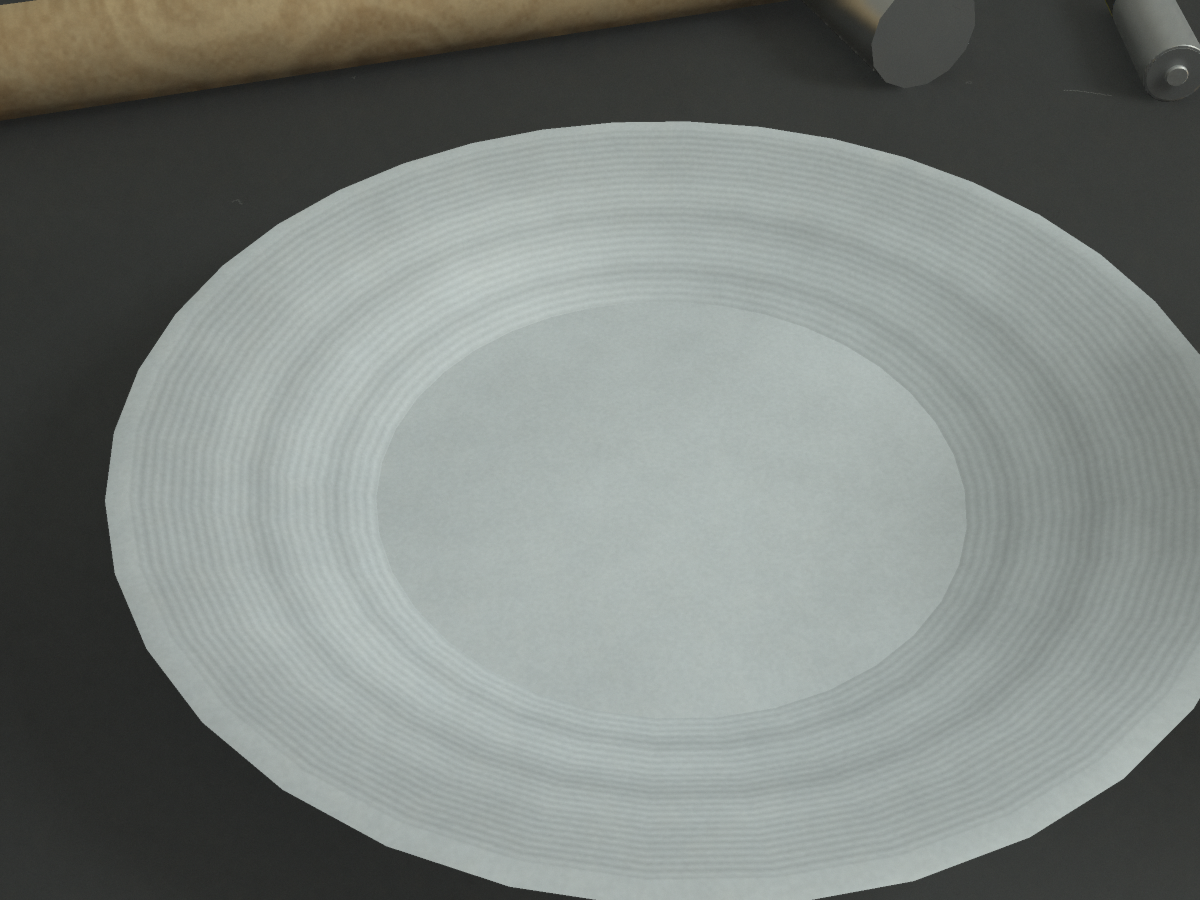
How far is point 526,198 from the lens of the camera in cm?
24.8

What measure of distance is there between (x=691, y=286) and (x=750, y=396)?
0.031 m

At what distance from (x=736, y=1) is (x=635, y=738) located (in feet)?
0.741

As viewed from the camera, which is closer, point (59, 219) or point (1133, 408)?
point (1133, 408)

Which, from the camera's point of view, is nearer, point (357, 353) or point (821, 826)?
point (821, 826)

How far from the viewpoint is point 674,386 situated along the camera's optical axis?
0.224 metres

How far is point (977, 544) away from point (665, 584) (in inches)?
1.88

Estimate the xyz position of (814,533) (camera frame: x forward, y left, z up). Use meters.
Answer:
(0.199, -0.033, -0.013)

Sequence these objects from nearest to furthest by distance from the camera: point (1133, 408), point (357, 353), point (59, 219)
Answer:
1. point (1133, 408)
2. point (357, 353)
3. point (59, 219)

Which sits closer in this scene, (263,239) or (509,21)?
(263,239)

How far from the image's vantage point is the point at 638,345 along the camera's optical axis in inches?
9.17

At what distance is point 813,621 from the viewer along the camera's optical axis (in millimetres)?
186

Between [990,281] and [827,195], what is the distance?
37mm

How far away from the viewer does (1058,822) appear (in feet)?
0.547

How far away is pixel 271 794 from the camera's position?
0.171 m

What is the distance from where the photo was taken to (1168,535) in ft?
0.588

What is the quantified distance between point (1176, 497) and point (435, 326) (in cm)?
12.5

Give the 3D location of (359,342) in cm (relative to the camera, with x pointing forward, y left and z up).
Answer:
(22.4, 4.2, 1.9)

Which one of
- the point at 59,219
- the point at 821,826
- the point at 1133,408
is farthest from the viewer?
the point at 59,219

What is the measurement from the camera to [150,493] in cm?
18.3

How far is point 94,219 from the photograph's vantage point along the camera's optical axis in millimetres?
272

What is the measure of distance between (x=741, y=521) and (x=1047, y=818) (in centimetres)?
7.0

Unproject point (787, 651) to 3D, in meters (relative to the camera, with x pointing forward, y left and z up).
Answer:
(0.182, -0.026, -0.028)
